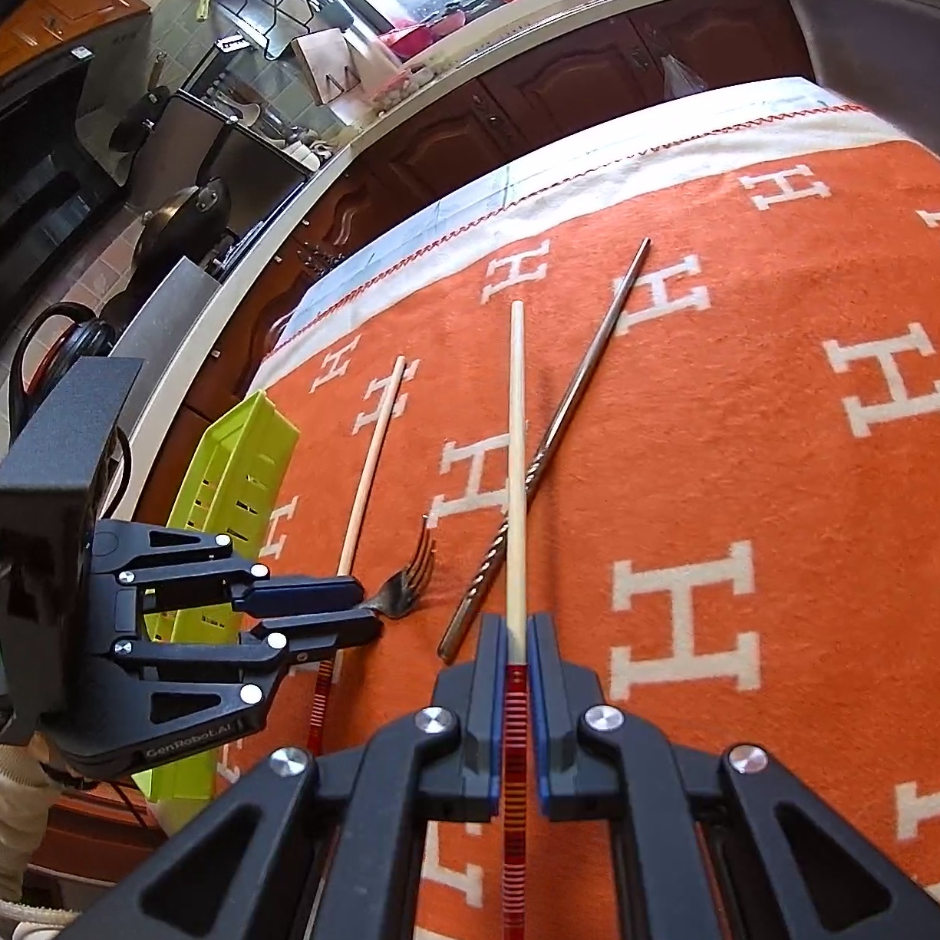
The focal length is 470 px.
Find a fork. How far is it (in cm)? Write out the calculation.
Pixel: (404, 586)
Edge pixels: (381, 614), (434, 541)
Span in pixels = sqrt((434 - 381)^2 + (614 - 541)^2) = 90 px
Actual span: about 4.0 cm
Depth = focal length * actual span / span in pixels = 470 * 4.0 / 90 = 20.9 cm
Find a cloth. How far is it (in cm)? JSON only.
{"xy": [826, 524], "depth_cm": 11.8}
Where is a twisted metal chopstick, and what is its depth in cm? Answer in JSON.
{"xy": [463, 618], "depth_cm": 16.9}
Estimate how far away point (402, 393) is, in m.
0.272
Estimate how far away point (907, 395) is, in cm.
11.4
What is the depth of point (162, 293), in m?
0.495
